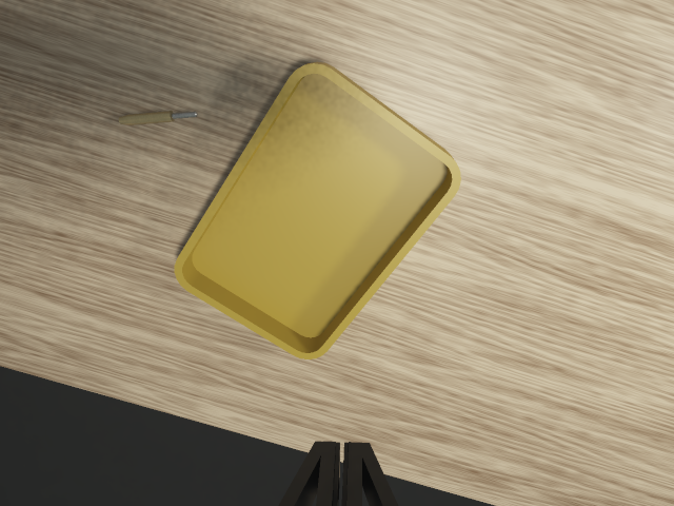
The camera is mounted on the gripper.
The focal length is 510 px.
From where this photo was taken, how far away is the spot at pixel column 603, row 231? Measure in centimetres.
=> 38.5 centimeters
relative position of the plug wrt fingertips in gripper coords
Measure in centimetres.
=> left 14.3 centimeters, up 0.8 centimeters, forward 29.5 centimeters
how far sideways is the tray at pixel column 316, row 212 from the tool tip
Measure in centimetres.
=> left 2.9 centimeters
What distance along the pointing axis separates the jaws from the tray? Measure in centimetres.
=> 29.6 centimeters
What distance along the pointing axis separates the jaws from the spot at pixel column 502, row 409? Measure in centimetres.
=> 29.2 centimeters
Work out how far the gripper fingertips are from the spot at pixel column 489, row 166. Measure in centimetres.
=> 31.5 centimeters
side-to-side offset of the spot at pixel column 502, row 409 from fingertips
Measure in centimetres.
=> right 13.3 centimeters
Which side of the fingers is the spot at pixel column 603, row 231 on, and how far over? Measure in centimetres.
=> right 18.7 centimeters
